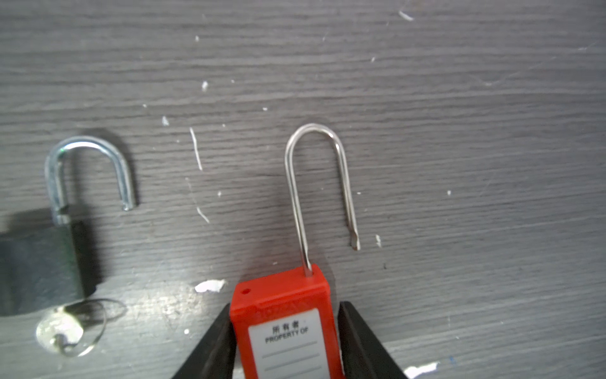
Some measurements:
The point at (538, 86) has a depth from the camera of 11 centimeters.
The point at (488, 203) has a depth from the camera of 11 centimeters.
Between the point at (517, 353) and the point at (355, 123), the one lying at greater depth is the point at (517, 353).
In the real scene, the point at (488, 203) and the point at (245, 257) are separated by 13 centimeters, point to point.
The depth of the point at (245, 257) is 10 centimeters.
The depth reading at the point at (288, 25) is 9 centimeters.
